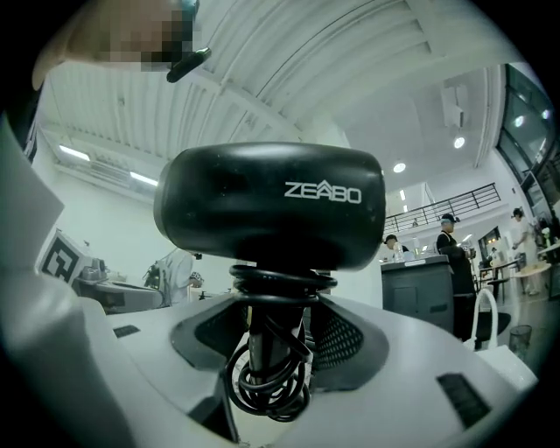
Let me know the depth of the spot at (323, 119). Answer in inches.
42.8in.

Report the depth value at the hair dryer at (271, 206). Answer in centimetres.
6.5cm.

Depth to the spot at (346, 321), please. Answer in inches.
2.4in.

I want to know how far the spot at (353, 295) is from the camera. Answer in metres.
0.522m.

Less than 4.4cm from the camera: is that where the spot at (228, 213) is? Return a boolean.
False

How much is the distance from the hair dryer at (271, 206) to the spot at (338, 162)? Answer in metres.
0.044m.

